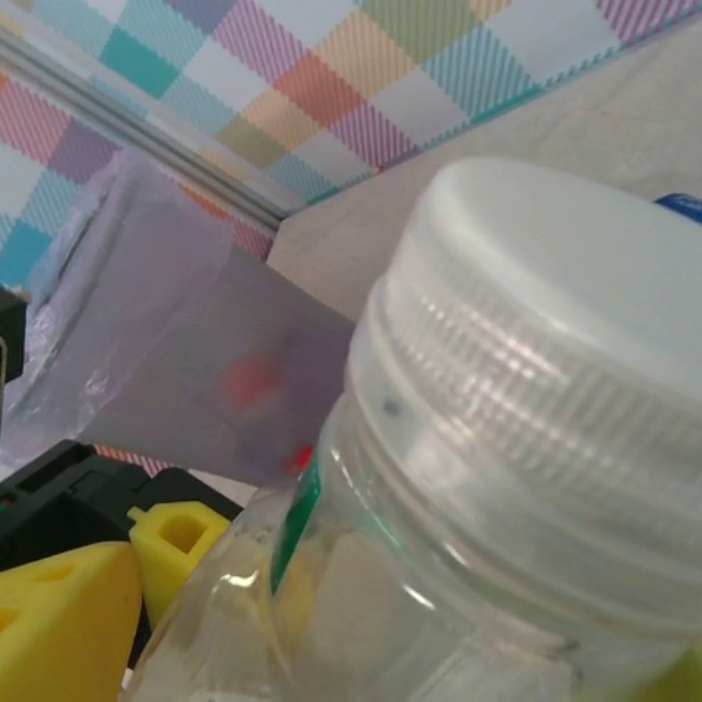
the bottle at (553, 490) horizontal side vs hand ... right
